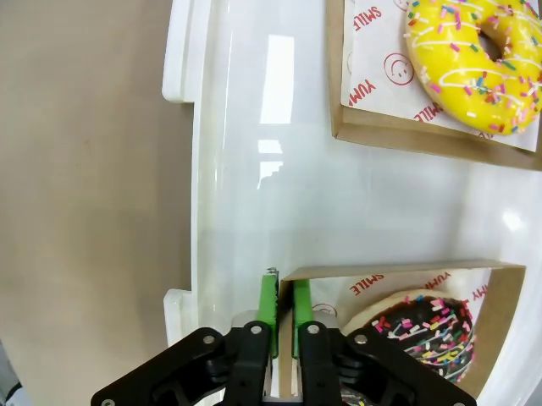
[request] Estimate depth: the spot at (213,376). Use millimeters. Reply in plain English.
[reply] In camera coordinates, the spot at (213,376) has a depth of 95 millimeters.
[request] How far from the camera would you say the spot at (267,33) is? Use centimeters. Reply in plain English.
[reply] Looking through the camera, the spot at (267,33) is about 14.0 centimeters away.
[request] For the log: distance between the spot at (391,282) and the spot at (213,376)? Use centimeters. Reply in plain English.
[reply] The 3D distance between the spot at (391,282) and the spot at (213,376) comes to 11.4 centimeters.
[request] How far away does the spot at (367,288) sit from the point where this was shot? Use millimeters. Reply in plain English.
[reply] The spot at (367,288) is at a depth of 164 millimeters.
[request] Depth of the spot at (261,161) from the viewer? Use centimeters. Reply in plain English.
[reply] The spot at (261,161) is at a depth of 15.7 centimeters.
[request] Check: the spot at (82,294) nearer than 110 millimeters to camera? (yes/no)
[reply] No.
